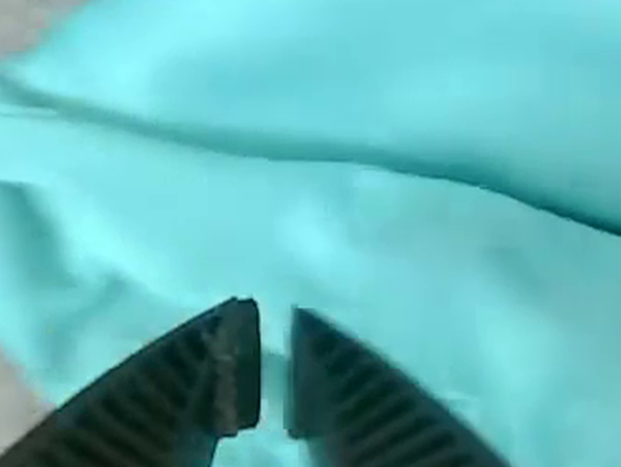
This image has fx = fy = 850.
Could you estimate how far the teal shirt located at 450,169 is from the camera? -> 6 in
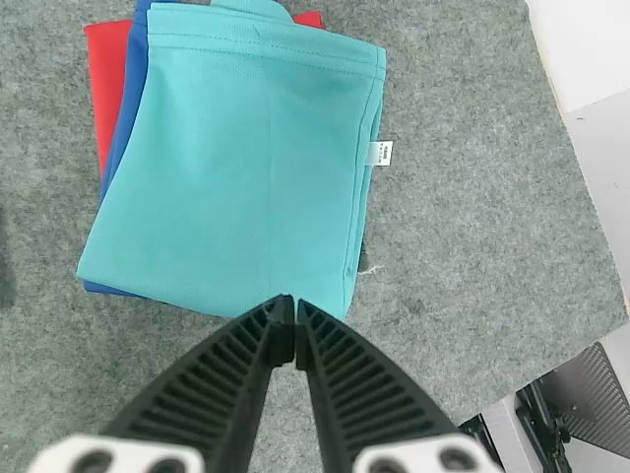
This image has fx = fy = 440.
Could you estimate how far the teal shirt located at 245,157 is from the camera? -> 9 in
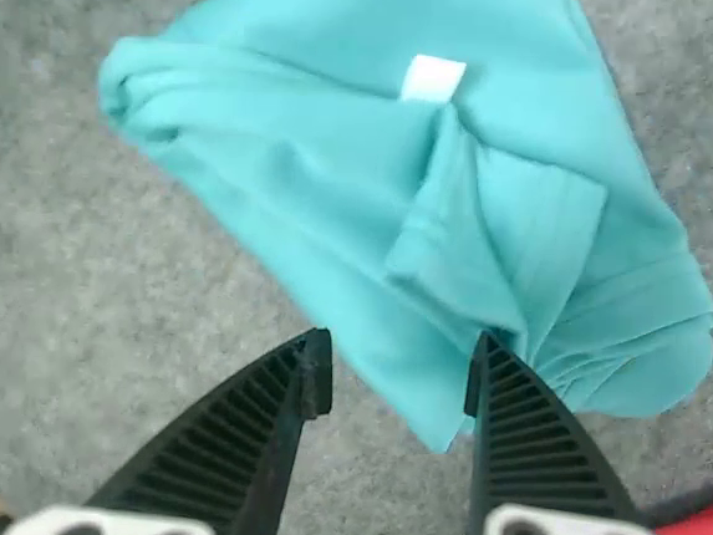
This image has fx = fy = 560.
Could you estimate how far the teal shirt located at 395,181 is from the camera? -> 6 in
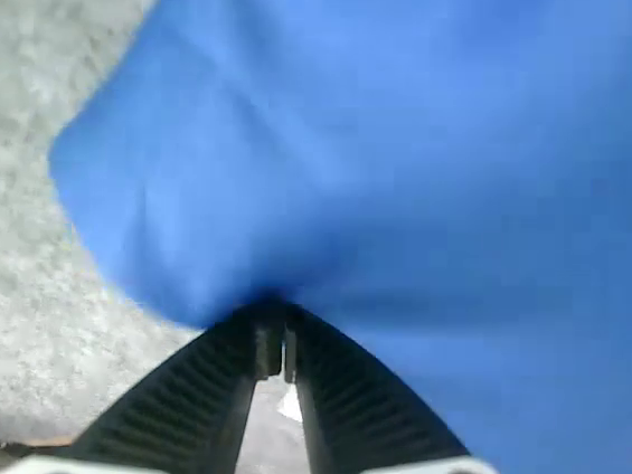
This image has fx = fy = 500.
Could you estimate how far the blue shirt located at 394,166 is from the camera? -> 4 in
